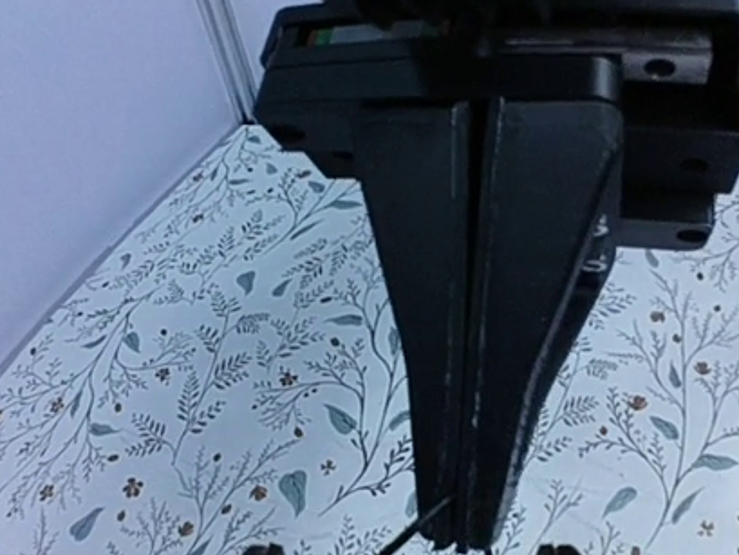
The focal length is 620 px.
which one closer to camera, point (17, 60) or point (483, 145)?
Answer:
point (483, 145)
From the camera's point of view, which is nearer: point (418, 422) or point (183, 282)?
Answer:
point (418, 422)
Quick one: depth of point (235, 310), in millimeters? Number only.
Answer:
527
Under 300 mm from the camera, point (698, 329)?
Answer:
no
